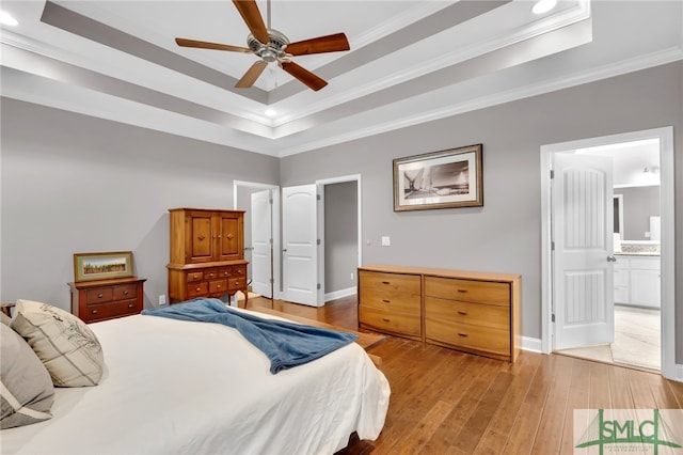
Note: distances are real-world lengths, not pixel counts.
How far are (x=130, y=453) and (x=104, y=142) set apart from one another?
3.95 meters

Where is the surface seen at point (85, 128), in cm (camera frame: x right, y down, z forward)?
(-294, -113, 365)

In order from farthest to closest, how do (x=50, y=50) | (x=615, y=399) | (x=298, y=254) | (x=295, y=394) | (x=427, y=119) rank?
(x=298, y=254)
(x=427, y=119)
(x=50, y=50)
(x=615, y=399)
(x=295, y=394)

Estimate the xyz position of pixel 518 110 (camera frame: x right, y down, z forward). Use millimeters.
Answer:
(1884, -1246, 3393)

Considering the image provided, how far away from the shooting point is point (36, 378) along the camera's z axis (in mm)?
1148

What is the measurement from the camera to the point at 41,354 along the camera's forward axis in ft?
4.33

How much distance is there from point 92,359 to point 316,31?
305 centimetres

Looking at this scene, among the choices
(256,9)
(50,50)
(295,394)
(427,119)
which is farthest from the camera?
(427,119)

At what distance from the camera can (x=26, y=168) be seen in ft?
10.8

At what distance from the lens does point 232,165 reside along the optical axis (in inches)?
200

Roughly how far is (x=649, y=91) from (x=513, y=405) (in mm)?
2878

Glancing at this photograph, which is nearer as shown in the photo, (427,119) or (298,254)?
(427,119)

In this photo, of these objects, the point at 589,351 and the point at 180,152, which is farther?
the point at 180,152

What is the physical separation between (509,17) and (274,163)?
4.16 meters

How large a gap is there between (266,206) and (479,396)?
14.9ft

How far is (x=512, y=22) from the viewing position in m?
2.56

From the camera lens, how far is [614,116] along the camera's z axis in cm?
290

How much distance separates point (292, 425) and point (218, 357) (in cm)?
52

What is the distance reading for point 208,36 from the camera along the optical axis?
10.1ft

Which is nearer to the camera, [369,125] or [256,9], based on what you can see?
[256,9]

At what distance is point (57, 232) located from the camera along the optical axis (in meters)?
3.46

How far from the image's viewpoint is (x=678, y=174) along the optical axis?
8.66 feet

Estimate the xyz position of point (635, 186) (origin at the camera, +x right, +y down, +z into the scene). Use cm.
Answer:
(461, -64, 498)
